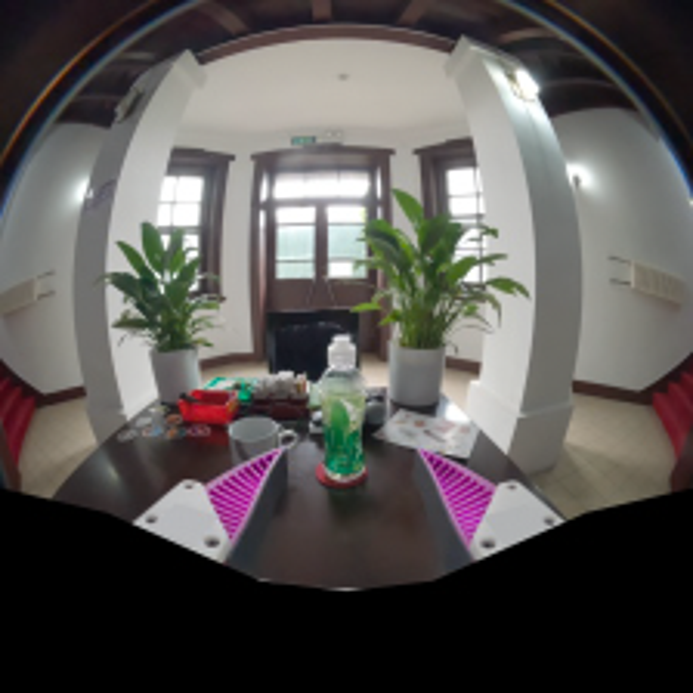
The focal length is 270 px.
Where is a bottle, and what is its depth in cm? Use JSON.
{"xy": [341, 388], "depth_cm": 38.2}
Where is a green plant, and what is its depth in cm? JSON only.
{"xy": [165, 317], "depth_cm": 59.2}
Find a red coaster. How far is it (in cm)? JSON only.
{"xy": [320, 471], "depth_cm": 42.3}
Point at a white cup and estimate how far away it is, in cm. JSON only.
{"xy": [245, 447], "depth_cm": 36.4}
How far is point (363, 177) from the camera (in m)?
3.422
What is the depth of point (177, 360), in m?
0.629
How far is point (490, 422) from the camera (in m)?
1.301
